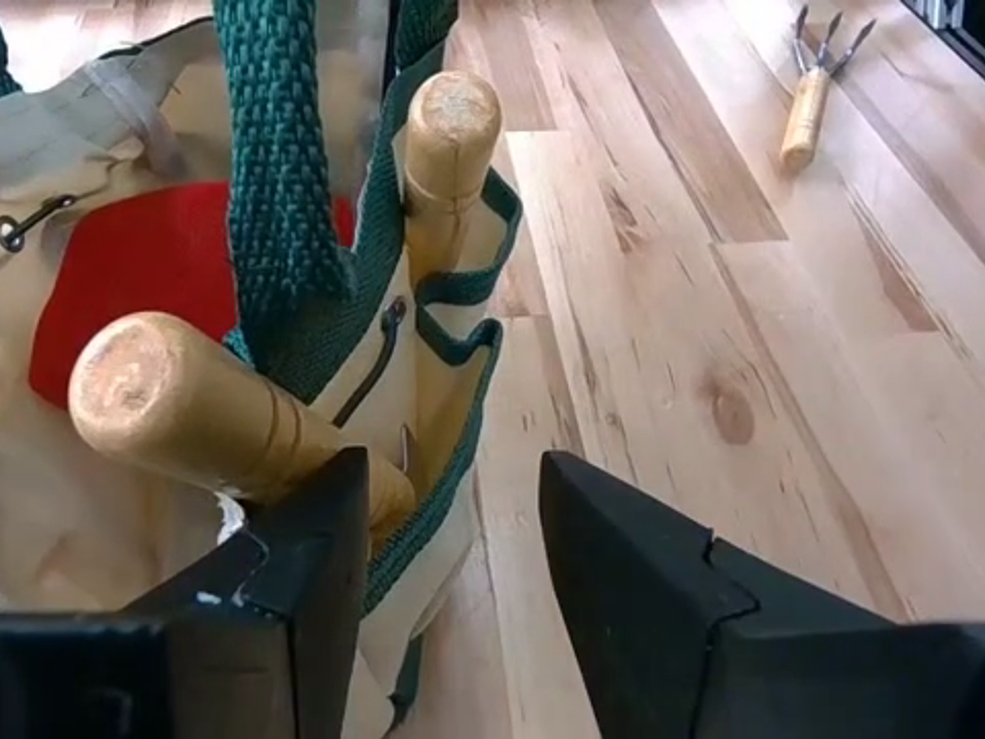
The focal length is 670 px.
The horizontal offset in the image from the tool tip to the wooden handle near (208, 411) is 3.4 centimetres to the left.
